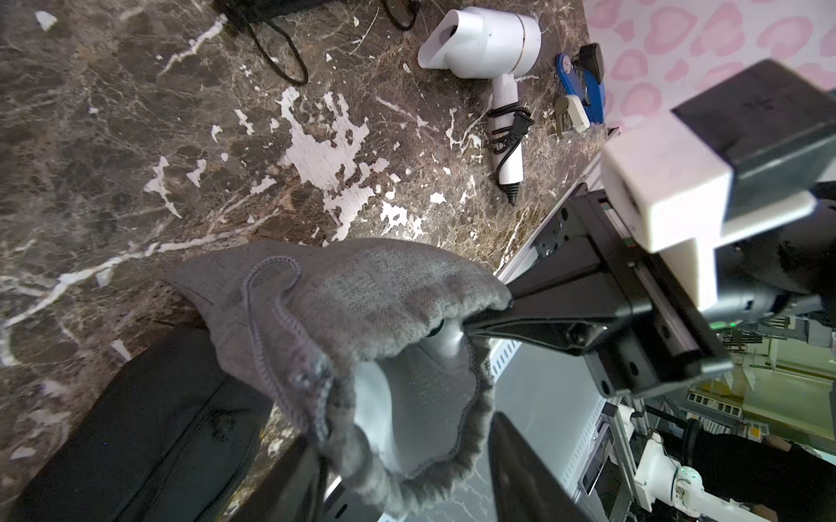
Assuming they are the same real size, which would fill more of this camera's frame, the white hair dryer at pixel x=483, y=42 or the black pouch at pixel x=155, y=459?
The black pouch

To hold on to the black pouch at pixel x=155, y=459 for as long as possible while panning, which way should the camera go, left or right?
Left

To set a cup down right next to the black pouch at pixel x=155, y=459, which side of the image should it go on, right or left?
Left

